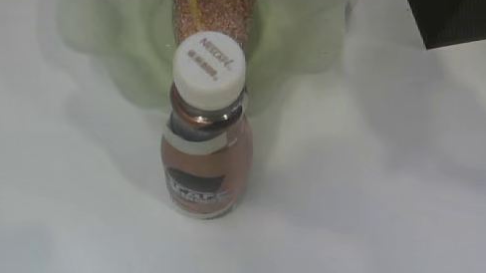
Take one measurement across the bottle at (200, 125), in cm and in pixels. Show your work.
Real size ≈ 4.3 cm
Opposite edges: (168, 125), (248, 125)
Size in the image = 248 − 168 = 80 px
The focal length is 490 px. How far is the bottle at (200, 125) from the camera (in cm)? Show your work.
Distance = focal length × real size ÷ size in the image = 490 × 4.3 ÷ 80 = 26.3 cm
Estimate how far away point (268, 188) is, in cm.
37.4
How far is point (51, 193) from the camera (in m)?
0.367
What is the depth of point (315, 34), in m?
0.407
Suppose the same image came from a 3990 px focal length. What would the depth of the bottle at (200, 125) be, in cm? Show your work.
Distance = focal length × real size ÷ size in the image = 3990 × 4.3 ÷ 80 = 214.5 cm
